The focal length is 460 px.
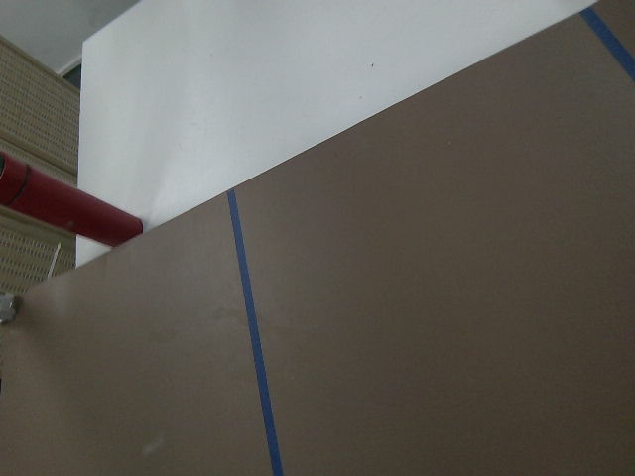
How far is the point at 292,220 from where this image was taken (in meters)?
0.404

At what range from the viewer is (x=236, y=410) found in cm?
37.3

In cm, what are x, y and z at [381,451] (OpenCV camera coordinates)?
(4.2, 14.0, 30.7)

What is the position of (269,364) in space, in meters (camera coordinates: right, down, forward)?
(-0.039, 0.100, 0.372)

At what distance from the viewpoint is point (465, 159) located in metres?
0.339

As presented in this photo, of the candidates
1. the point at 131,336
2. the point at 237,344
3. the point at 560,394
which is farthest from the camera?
the point at 131,336

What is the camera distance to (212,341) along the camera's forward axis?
0.407 m

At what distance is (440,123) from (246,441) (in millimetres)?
290

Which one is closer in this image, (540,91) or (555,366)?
(555,366)

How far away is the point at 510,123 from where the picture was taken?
1.093 ft

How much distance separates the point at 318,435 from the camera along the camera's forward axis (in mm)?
332

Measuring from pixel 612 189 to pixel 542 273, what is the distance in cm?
6.7

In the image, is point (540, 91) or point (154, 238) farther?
point (154, 238)

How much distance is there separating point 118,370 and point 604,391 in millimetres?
403

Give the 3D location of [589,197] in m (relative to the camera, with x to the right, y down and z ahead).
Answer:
(0.172, -0.027, 0.292)

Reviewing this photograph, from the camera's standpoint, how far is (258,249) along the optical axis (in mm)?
415

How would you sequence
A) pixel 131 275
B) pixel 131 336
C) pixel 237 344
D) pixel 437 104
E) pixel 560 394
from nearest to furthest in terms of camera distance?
pixel 560 394 → pixel 437 104 → pixel 237 344 → pixel 131 336 → pixel 131 275

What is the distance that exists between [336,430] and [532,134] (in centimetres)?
25.0

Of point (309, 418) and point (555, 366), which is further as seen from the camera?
point (309, 418)

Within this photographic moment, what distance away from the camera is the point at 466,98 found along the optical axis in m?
0.357

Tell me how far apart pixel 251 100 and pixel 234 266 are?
0.265m

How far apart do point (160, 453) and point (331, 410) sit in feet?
0.552

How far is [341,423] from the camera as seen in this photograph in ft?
1.069
